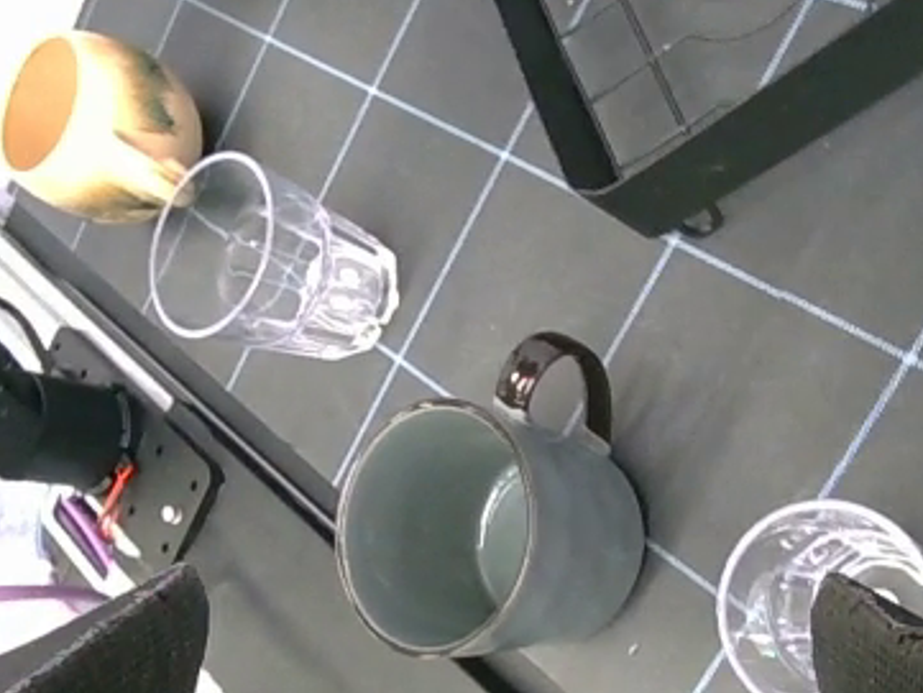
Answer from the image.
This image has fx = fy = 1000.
[request] In the left-right direction, how far is the dish rack seen at x=712, y=3 from the fingers (centimetres)? Say it as you would aloud.
[reply] Right: eight centimetres
[request] Would the glossy grey mug seen at x=489, y=525 remain out ahead of the end effector after it moves 9 centimetres forward? Return a boolean.
[reply] True
[request] Which way should the end effector shift to line up with the glossy grey mug seen at x=489, y=525, left or right?
[reply] Left
